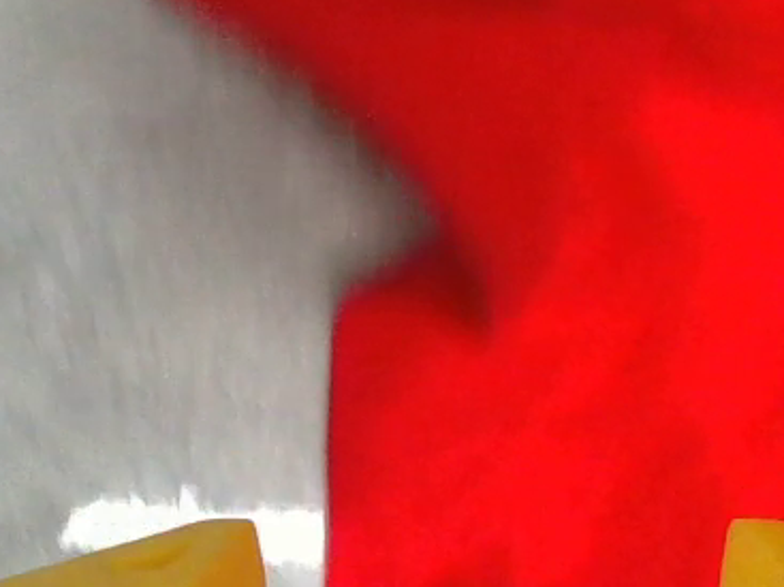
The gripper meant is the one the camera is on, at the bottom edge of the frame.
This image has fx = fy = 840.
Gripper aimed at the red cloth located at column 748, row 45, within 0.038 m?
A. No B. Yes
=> A. No
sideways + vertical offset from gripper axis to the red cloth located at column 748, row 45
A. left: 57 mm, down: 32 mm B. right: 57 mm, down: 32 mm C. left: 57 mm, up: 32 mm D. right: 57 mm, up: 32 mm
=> D. right: 57 mm, up: 32 mm
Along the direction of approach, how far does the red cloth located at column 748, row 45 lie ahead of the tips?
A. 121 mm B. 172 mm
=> A. 121 mm
